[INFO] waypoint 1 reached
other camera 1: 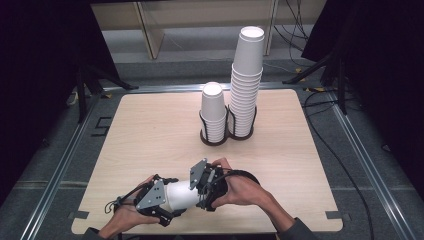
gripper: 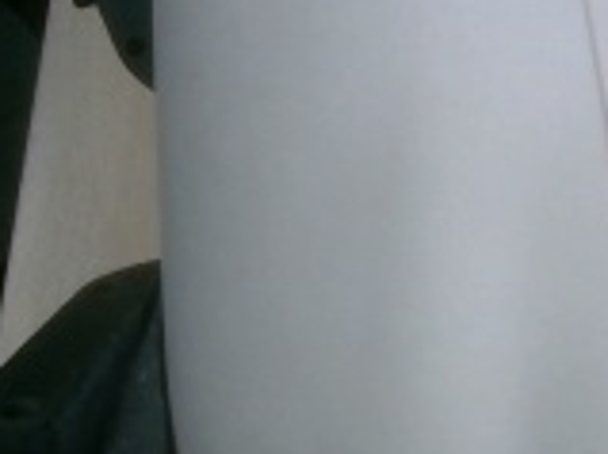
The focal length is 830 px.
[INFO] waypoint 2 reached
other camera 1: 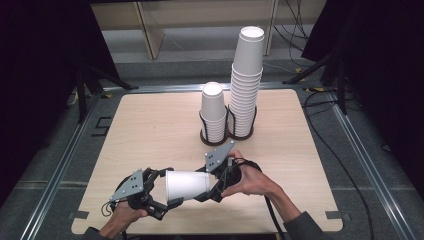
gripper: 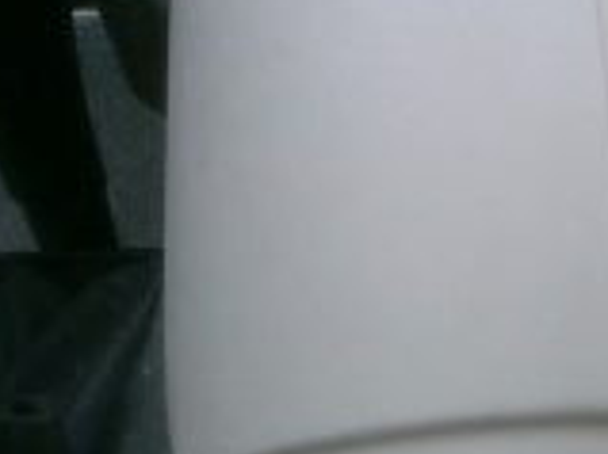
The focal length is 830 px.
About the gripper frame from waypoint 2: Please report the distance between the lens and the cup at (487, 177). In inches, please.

2.5 in.

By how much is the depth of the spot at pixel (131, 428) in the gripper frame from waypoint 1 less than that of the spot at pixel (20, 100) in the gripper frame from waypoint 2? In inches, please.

15.6 in.

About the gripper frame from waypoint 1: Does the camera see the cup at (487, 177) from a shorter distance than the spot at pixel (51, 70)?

Yes.

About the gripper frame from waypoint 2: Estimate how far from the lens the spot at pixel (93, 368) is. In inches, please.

2.9 in.

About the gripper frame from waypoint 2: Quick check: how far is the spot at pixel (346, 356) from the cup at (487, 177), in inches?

0.7 in.

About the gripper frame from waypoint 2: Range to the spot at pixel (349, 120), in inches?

2.6 in.

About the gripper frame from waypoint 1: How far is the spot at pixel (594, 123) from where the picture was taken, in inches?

2.5 in.

